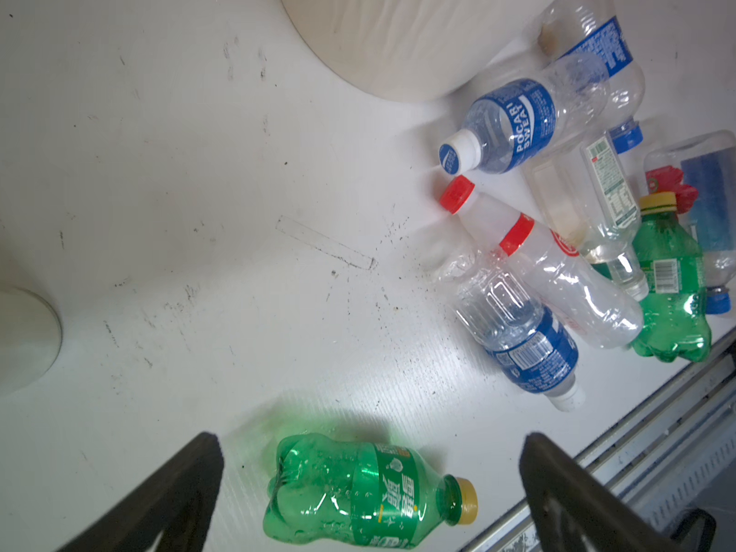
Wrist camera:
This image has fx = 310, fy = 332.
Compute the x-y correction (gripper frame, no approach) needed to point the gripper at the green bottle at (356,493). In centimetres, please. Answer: left 1.0 centimetres, down 12.5 centimetres
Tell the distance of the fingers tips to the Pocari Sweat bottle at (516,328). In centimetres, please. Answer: 18.1 centimetres
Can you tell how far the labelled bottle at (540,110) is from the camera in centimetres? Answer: 24.3 centimetres
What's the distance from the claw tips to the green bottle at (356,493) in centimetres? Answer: 13.8 centimetres
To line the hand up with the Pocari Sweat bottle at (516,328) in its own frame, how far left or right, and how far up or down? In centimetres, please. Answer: right 11.1 centimetres, down 5.4 centimetres
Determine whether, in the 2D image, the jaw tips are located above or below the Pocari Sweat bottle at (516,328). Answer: below
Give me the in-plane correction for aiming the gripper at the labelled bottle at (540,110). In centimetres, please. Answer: right 13.3 centimetres, up 8.7 centimetres
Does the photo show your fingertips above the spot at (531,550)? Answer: yes
